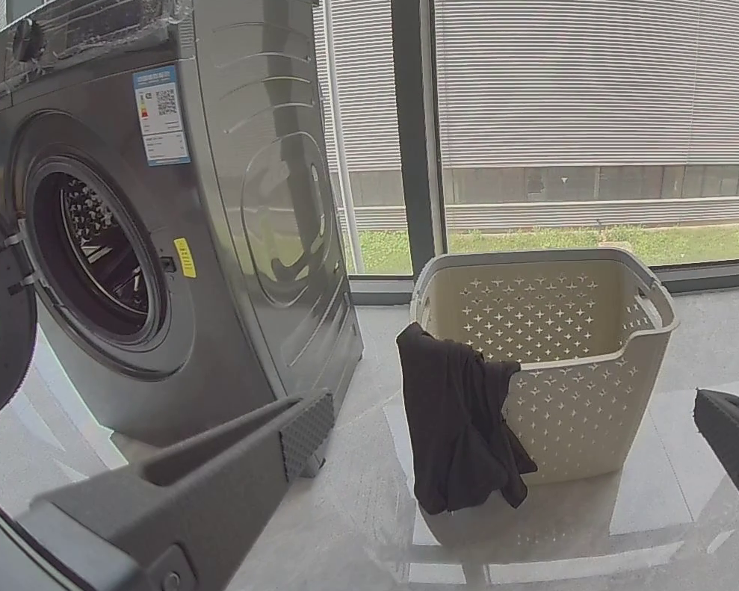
Judging from the image, how far is the cream laundry basket at (x=577, y=371) from the black garment at (x=461, y=426)? No need to be exact. Answer: Going straight from the cream laundry basket at (x=577, y=371) to the black garment at (x=461, y=426) covers 0.17 m.
From this vantage point, how far off is the surface at (x=441, y=39)? No need to be exact. Answer: From the viewpoint of this photo, the surface at (x=441, y=39) is 0.80 m away.
Seen from the camera, which is farther off, the black garment at (x=461, y=426) or the surface at (x=361, y=123)? Answer: Given the black garment at (x=461, y=426) and the surface at (x=361, y=123), the farther one from the lens is the surface at (x=361, y=123).
Could you work out the distance between the surface at (x=488, y=60) and the grey washing machine at (x=233, y=120)? No need to be exact. Answer: In the real scene, the surface at (x=488, y=60) and the grey washing machine at (x=233, y=120) are separated by 0.65 m, point to point.
i need the depth for the cream laundry basket at (x=577, y=371)
No need to be exact. Answer: Measured from the camera, the cream laundry basket at (x=577, y=371) is 0.47 m away.
Is the grey washing machine at (x=233, y=120) more in the foreground than the surface at (x=606, y=198)? Answer: Yes
0.5 m — is the surface at (x=536, y=197) closer than that to the camera? Answer: No
